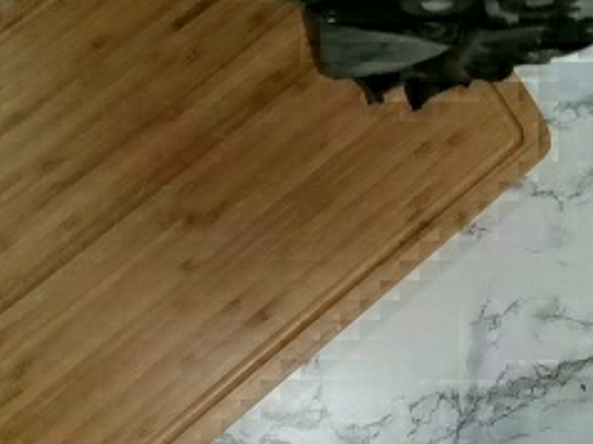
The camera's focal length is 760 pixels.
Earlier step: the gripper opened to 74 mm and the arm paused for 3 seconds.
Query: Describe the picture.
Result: A brown wooden board with a groove near its edge lies on a white, grey-veined marble-look surface, with a black gripper at the top.
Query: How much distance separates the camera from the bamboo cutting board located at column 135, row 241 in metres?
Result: 0.454 meters
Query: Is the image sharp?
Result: No, it is somewhat blurry with blocky compression artifacts.
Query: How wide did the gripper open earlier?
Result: The gripper opened to 74 mm.
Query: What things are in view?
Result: A wooden cutting board, a marble-patterned surface, and part of a black gripper.
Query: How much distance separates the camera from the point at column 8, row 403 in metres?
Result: 0.434 meters
